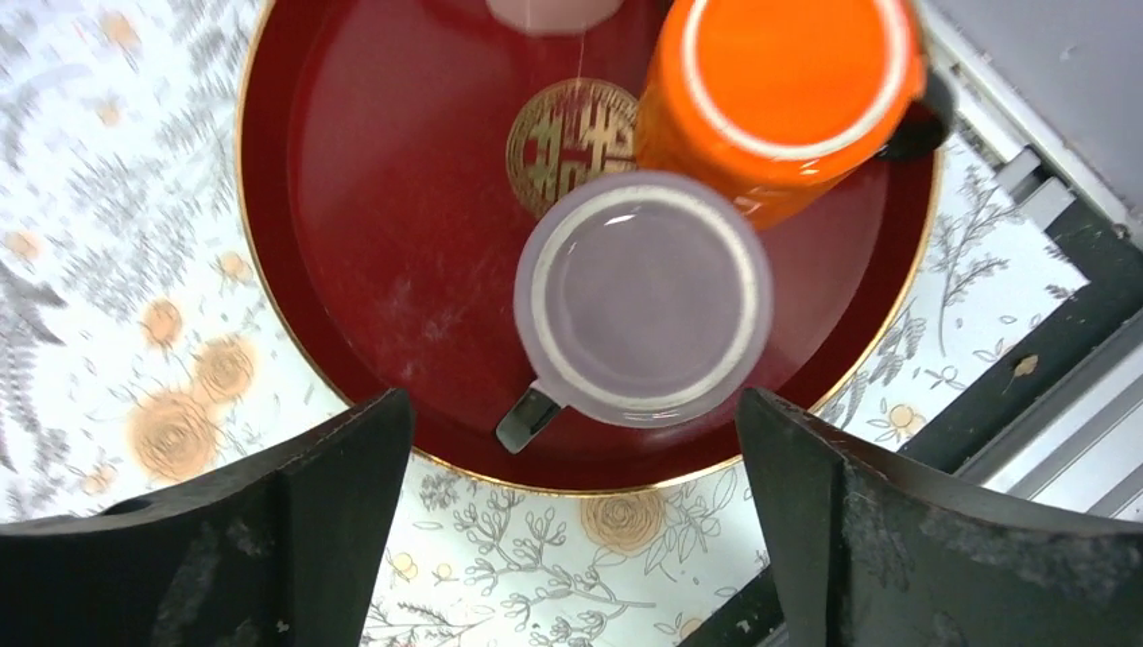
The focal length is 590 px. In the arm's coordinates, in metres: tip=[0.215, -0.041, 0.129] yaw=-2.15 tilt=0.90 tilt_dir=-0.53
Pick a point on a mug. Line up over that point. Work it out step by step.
Mug: pixel (644, 286)
Going straight down, the gripper lands at: (581, 392)
Offset right in the image ≈ 0.019 m
Offset up in the image ≈ 0.033 m
Image right, in the arm's axes = (cos(yaw), sin(yaw)) = (cos(-2.15), sin(-2.15)) = (-0.547, -0.837)
Image up, in the arm's axes = (-sin(yaw), cos(yaw)) = (0.837, -0.547)
Move = offset right × image right + offset up × image up = 0.019 × (-0.547, -0.837) + 0.033 × (0.837, -0.547) = (0.017, -0.034) m
Goal = tip + move = (0.215, -0.041) + (0.017, -0.034) = (0.232, -0.075) m
Distance to move = √(0.017² + (-0.034)²) = 0.038 m
Already lined up (within 0.02 m)? 0.038 ≥ 0.02, so no
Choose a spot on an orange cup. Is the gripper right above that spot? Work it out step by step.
Orange cup: pixel (795, 88)
Going straight down, the gripper lands at: (581, 392)
Offset right in the image ≈ 0.068 m
Offset up in the image ≈ 0.095 m
Image right, in the arm's axes = (cos(yaw), sin(yaw)) = (cos(-2.15), sin(-2.15)) = (-0.547, -0.837)
Image up, in the arm's axes = (-sin(yaw), cos(yaw)) = (0.837, -0.547)
Move = offset right × image right + offset up × image up = 0.068 × (-0.547, -0.837) + 0.095 × (0.837, -0.547) = (0.042, -0.109) m
Goal = tip + move = (0.215, -0.041) + (0.042, -0.109) = (0.257, -0.150) m
Distance to move = √(0.042² + (-0.109)²) = 0.117 m
Lined up (within 0.02 m)? 0.117 ≥ 0.02, so no
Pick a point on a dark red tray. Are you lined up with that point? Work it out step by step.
Dark red tray: pixel (406, 100)
Going straight down, the gripper lands at: (581, 392)
Offset right in the image ≈ -0.088 m
Offset up in the image ≈ 0.130 m
Image right, in the arm's axes = (cos(yaw), sin(yaw)) = (cos(-2.15), sin(-2.15)) = (-0.547, -0.837)
Image up, in the arm's axes = (-sin(yaw), cos(yaw)) = (0.837, -0.547)
Move = offset right × image right + offset up × image up = -0.088 × (-0.547, -0.837) + 0.130 × (0.837, -0.547) = (0.157, 0.003) m
Goal = tip + move = (0.215, -0.041) + (0.157, 0.003) = (0.372, -0.038) m
Distance to move = √(0.157² + 0.003²) = 0.157 m
Lined up (within 0.02 m)? 0.157 ≥ 0.02, so no
